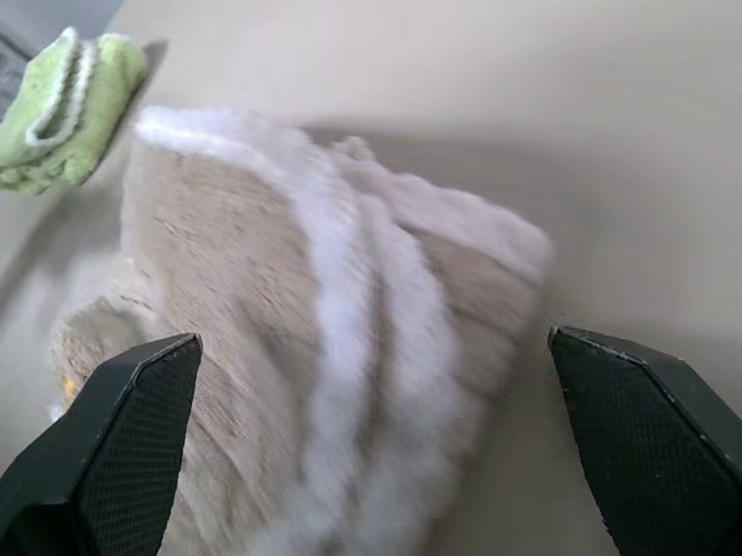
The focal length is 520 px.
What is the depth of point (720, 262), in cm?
8.2
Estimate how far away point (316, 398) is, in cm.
9.8
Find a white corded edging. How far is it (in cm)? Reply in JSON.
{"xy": [71, 88], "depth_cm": 34.6}
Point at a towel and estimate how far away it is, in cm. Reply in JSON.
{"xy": [54, 133], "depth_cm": 33.8}
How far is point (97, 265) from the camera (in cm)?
24.5
